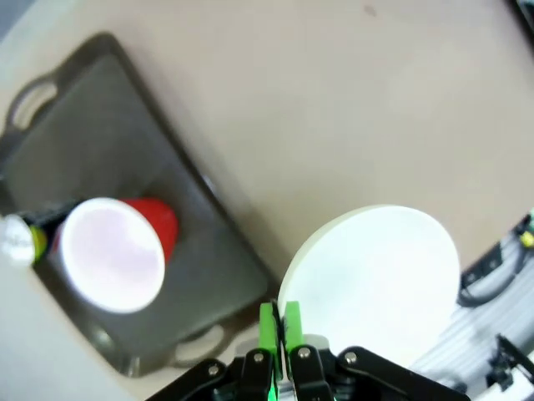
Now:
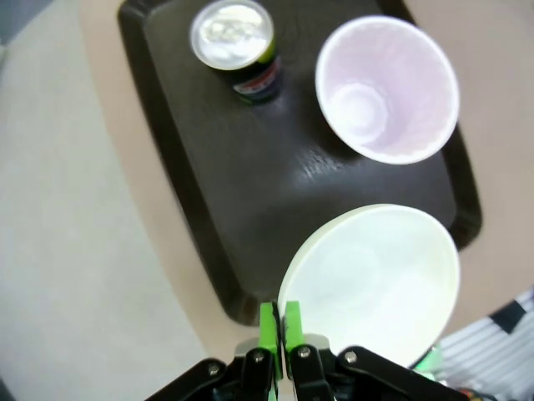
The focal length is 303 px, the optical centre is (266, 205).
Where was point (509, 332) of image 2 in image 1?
hidden
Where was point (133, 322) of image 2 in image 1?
hidden
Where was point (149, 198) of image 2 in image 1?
[51, 303]
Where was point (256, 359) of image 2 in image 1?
on the gripper
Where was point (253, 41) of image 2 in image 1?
[26, 249]
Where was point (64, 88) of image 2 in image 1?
hidden
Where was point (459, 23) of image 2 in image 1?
[241, 90]
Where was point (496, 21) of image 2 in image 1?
[297, 60]
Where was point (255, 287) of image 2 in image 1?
[132, 353]
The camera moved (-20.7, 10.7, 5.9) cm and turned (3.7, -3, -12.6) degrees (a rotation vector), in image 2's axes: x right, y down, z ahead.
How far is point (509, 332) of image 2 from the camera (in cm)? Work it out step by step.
In image 1: hidden, so can't triangulate
Depth by eye ≈ 42.3 cm
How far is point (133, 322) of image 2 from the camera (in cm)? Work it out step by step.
In image 1: hidden, so can't triangulate
Depth by eye ≈ 118.7 cm
